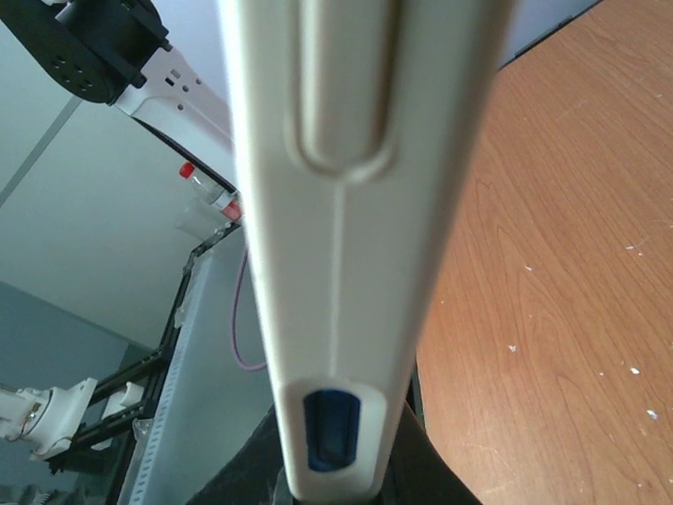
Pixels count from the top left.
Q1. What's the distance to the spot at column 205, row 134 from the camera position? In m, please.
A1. It's roughly 0.385 meters from the lens.

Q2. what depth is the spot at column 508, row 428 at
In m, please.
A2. Its depth is about 0.327 meters.

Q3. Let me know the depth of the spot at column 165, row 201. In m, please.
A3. Roughly 1.019 meters from the viewpoint.

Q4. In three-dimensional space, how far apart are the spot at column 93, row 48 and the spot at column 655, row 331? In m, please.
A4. 0.476 meters or so.

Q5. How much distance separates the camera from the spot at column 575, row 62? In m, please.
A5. 0.498 meters, roughly.

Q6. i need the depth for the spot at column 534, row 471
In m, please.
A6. Close to 0.298 meters.

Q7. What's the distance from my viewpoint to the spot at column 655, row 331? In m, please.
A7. Depth: 0.296 meters.

